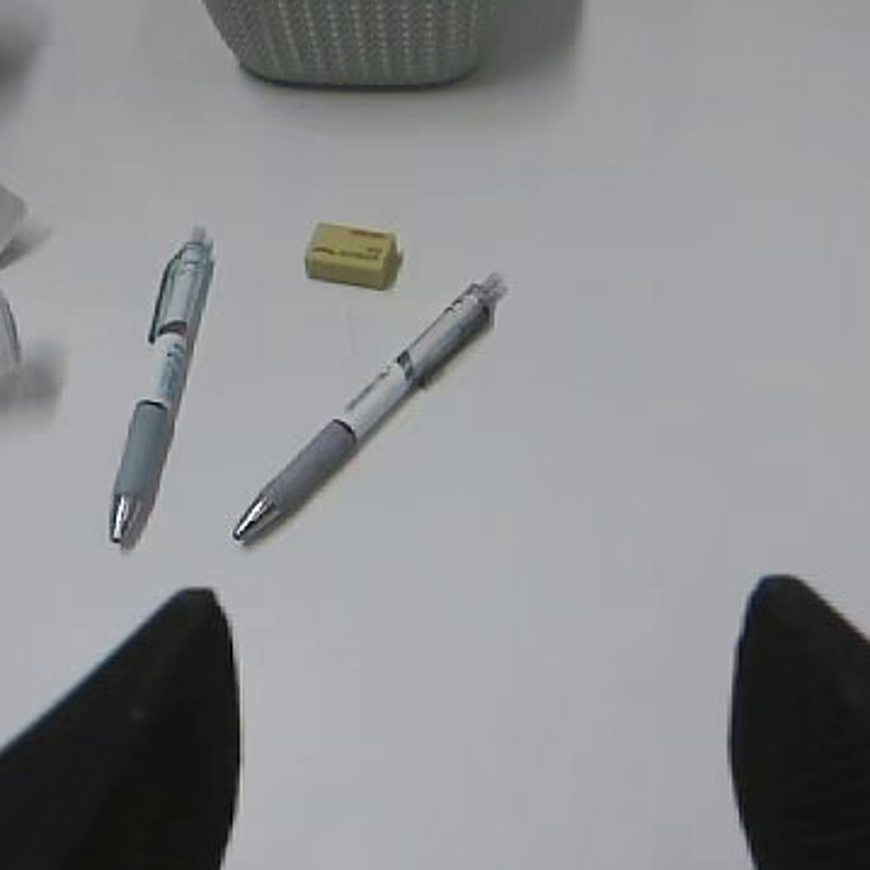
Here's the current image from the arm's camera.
<question>Trading the positions of the blue pen at <187, 277> and the eraser at <355, 255>, which of them, the blue pen at <187, 277> or the eraser at <355, 255>, moves to the left?
Options: the eraser | the blue pen</question>
<answer>the eraser</answer>
<question>If you rotated the image a full 360 degrees, which side of the eraser at <355, 255> would the blue pen at <187, 277> be on, right or left?
Options: left | right</question>
<answer>left</answer>
